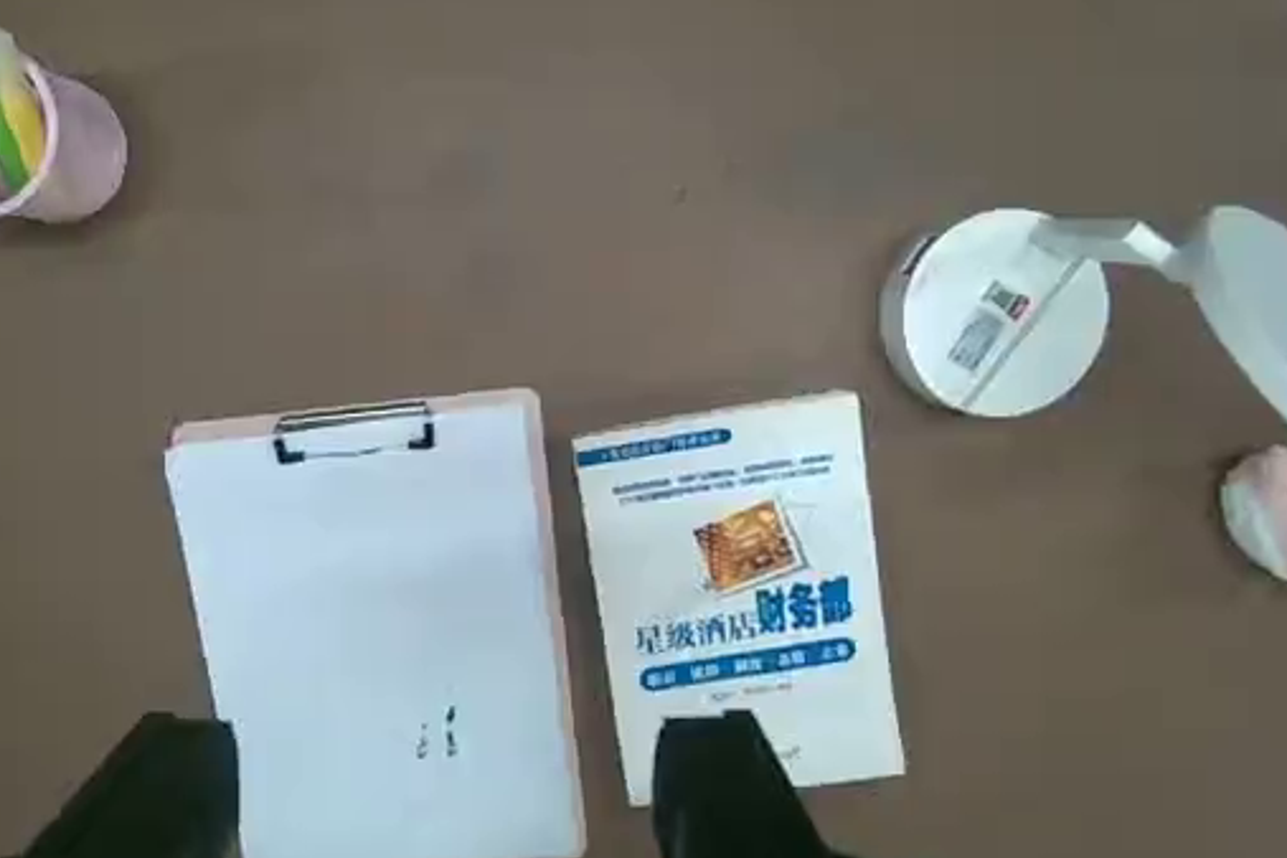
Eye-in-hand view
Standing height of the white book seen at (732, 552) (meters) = 0.018
